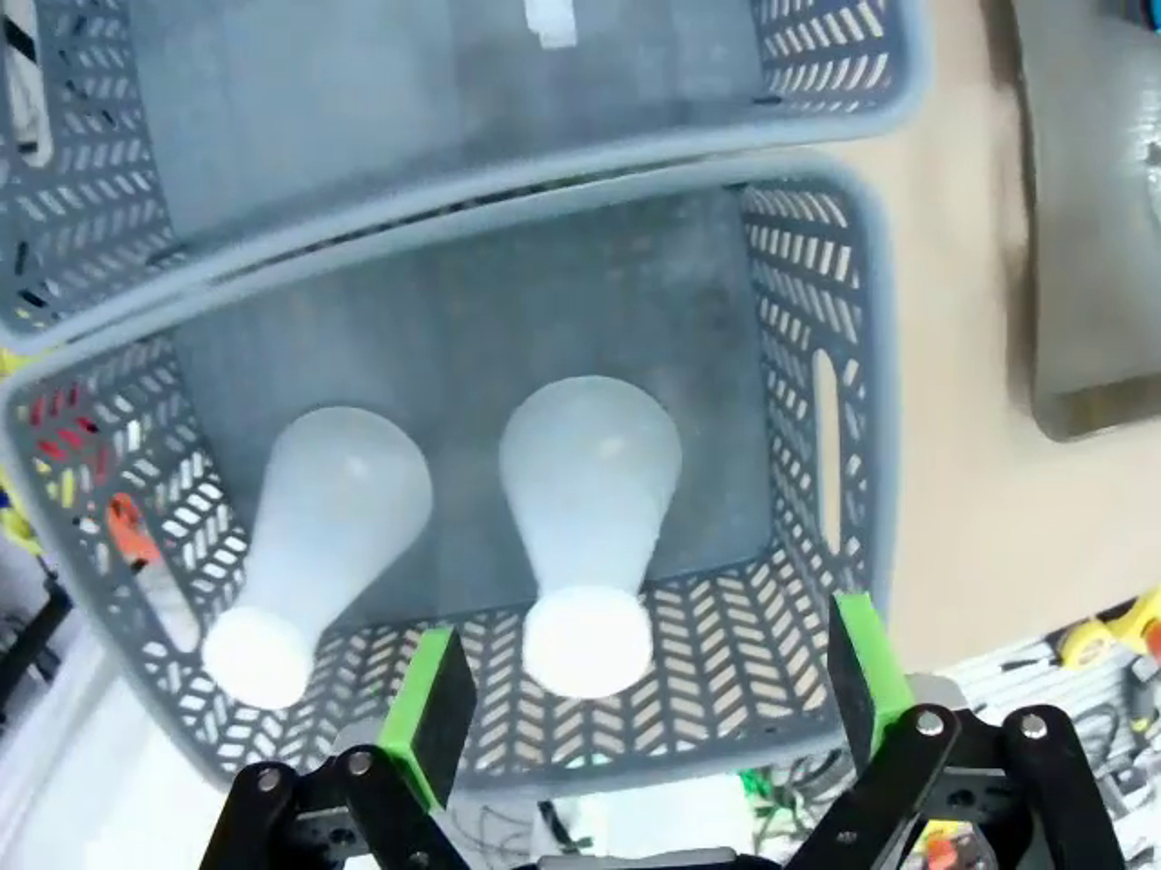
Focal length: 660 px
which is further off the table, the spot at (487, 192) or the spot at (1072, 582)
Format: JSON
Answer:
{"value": "spot at (487, 192)"}
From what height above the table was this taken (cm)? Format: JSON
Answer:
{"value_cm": 29.2}
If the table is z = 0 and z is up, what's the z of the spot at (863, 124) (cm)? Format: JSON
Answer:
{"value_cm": 12.9}
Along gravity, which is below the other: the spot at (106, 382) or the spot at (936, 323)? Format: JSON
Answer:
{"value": "spot at (936, 323)"}
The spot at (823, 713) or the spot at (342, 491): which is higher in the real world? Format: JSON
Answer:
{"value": "spot at (823, 713)"}
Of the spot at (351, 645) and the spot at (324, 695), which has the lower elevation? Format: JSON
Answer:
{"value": "spot at (351, 645)"}
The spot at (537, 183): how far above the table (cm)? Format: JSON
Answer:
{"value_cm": 12.7}
